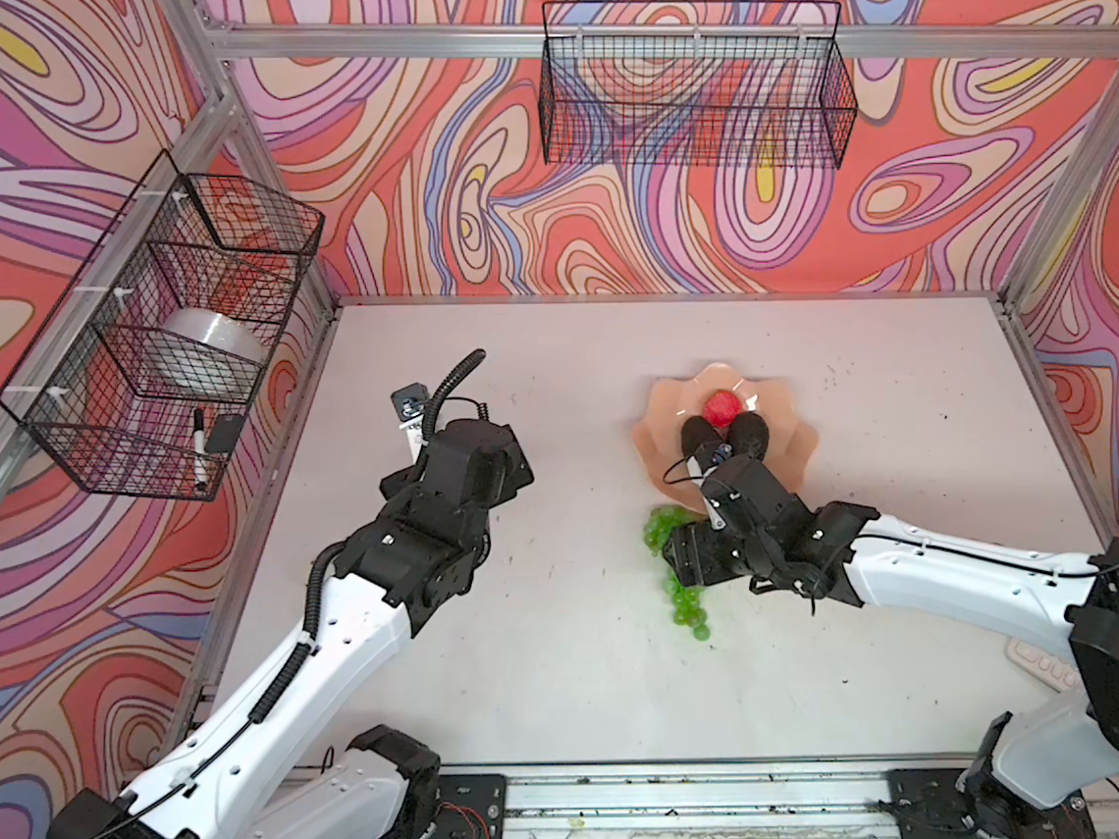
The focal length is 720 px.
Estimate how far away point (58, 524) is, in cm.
69.4
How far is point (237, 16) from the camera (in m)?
0.899
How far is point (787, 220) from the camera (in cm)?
117.6
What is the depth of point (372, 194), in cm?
111.0
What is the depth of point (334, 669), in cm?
47.5
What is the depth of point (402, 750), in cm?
66.7
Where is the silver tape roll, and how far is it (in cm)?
(209, 348), 70.8 cm
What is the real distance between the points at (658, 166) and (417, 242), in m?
0.414
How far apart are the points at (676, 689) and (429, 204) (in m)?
0.791
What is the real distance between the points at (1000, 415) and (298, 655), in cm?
100.2
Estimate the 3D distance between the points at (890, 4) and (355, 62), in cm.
70.3
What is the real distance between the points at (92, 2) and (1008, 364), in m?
1.293
